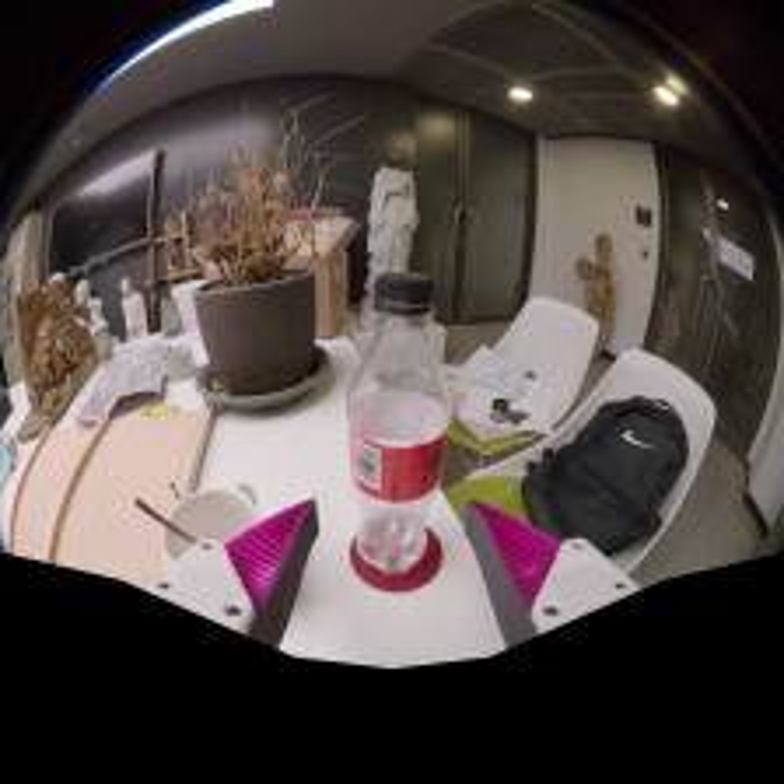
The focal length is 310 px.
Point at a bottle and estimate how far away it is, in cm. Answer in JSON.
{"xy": [397, 404], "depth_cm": 14.1}
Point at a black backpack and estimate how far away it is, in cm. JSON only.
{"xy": [607, 484], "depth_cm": 51.6}
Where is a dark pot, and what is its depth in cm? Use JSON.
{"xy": [260, 337], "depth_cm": 42.9}
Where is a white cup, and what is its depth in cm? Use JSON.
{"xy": [218, 516], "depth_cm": 22.1}
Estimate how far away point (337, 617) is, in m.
0.202
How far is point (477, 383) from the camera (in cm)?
115.2
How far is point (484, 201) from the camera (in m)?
2.734
